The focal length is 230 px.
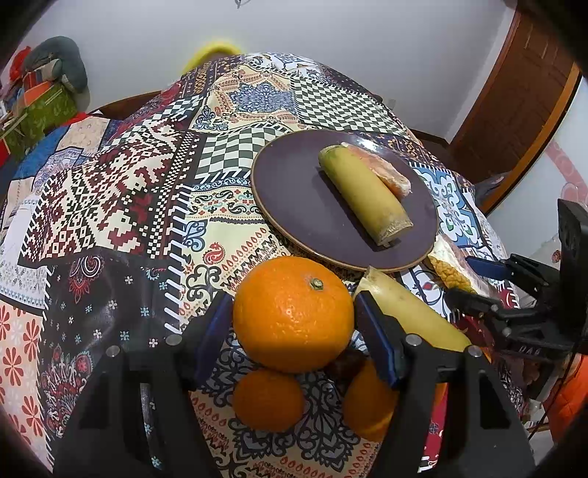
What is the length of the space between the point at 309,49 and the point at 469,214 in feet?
4.300

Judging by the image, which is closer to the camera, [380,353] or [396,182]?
[380,353]

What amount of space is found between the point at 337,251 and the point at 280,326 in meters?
0.088

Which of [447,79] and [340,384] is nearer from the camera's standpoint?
[340,384]

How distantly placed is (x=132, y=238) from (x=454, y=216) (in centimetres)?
36.2

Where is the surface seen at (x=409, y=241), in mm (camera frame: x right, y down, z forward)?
(104, 4, 187)

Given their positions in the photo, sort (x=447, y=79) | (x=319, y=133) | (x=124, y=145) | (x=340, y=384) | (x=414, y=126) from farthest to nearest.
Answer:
1. (x=414, y=126)
2. (x=447, y=79)
3. (x=319, y=133)
4. (x=124, y=145)
5. (x=340, y=384)

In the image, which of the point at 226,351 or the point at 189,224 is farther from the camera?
the point at 189,224

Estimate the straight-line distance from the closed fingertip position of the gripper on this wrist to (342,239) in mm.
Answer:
70

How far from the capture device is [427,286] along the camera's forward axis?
0.167 meters

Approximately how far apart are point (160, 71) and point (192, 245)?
4.514 feet

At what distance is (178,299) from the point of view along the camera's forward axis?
12.5cm

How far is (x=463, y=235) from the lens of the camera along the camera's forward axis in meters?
0.229

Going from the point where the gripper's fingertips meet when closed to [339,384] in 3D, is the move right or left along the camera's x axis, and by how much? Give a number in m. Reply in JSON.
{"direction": "right", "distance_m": 0.028}

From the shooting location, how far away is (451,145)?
1710 mm

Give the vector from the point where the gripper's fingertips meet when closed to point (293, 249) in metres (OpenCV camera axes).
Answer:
(-0.001, -0.026, 0.038)

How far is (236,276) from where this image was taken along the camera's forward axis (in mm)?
145

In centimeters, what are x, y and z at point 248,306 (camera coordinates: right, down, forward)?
(-2.1, 3.1, 9.7)

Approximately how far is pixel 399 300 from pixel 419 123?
212.5 cm

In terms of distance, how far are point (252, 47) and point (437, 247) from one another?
1.365 metres

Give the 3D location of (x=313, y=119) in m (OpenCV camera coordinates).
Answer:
(0.032, -0.198, 0.344)

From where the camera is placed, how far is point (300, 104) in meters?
0.365

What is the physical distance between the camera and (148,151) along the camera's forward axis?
18.2 cm

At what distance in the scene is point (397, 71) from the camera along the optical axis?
116.2cm

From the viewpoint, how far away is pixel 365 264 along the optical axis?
0.518 ft

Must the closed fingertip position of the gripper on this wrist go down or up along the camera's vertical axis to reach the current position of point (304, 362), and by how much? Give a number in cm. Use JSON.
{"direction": "down", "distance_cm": 2.2}

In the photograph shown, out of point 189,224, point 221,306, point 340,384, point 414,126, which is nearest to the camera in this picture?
point 221,306
